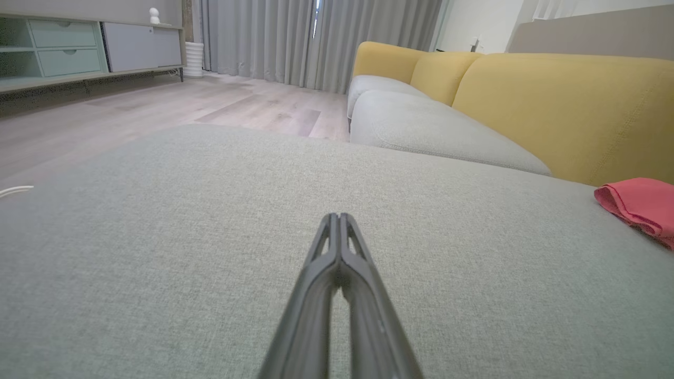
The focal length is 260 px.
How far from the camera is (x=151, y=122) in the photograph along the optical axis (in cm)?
147.2

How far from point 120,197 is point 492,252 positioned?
0.364 meters

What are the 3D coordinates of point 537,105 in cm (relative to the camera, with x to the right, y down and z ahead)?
(71.4, -34.4, 89.2)

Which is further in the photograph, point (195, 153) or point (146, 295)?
point (195, 153)

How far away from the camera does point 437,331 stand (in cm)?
17.8

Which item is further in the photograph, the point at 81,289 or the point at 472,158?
the point at 472,158

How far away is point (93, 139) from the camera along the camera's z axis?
1171mm

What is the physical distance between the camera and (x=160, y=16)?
2.475m

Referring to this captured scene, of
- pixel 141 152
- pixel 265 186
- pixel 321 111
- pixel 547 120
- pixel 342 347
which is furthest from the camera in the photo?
pixel 321 111

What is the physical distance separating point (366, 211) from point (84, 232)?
24.7 centimetres

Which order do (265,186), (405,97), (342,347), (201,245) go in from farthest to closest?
(405,97) > (265,186) > (201,245) > (342,347)

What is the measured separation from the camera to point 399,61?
8.445 ft

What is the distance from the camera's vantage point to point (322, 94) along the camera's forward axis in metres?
3.208

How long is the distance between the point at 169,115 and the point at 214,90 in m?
0.973

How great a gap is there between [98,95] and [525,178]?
2536 millimetres

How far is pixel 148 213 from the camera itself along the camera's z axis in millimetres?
228

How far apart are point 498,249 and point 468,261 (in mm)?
46

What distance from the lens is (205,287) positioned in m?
0.178

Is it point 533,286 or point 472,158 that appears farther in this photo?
point 472,158

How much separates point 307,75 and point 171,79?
5.402 ft

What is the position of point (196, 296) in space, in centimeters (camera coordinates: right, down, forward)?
(-9.5, 6.4, 17.2)

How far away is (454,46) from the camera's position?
2.476 metres

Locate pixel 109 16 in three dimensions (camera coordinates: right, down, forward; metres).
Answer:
(-1.818, -1.479, 1.931)
